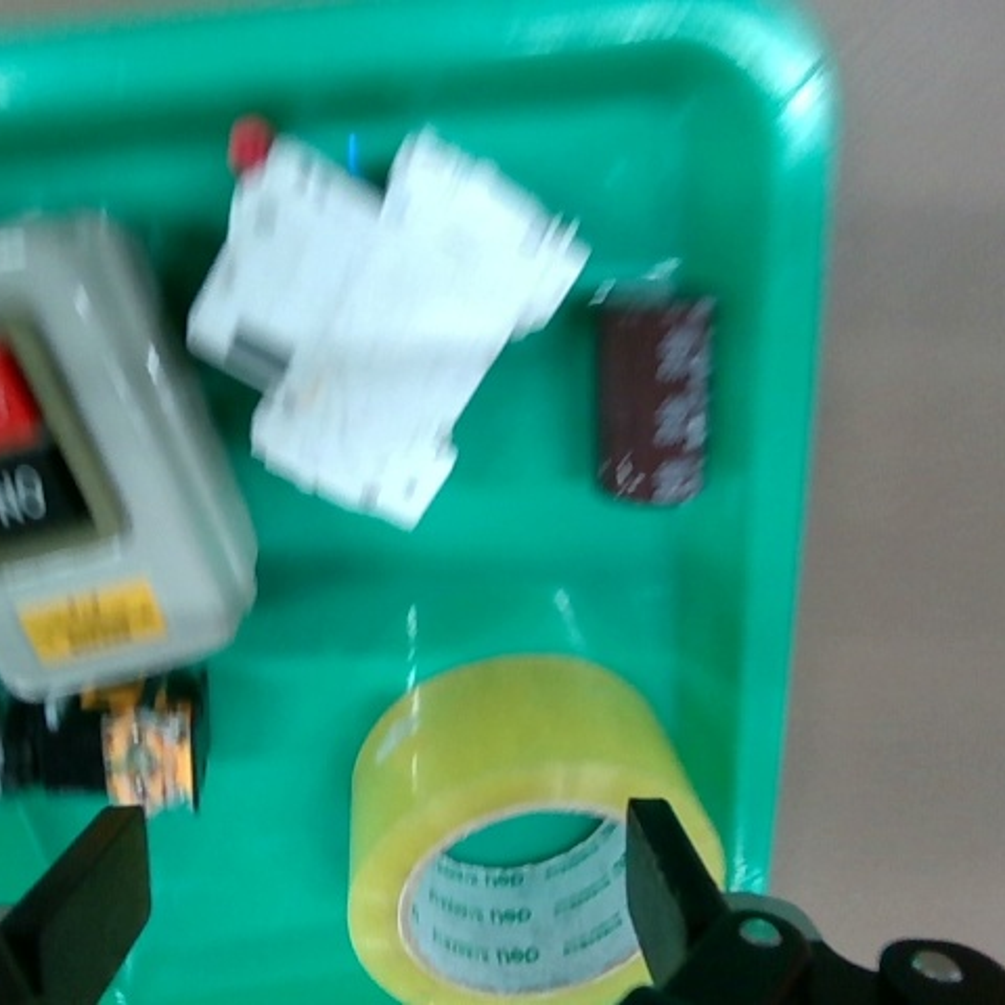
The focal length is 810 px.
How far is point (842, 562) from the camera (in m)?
0.25
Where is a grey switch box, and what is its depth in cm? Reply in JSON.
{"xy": [28, 451], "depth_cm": 16.2}
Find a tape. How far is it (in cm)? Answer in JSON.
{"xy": [528, 840], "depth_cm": 29.0}
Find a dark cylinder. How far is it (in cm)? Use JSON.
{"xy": [654, 400], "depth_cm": 19.5}
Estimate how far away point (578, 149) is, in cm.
19.2
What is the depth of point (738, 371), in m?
0.20
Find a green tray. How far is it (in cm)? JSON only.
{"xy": [604, 608], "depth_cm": 25.0}
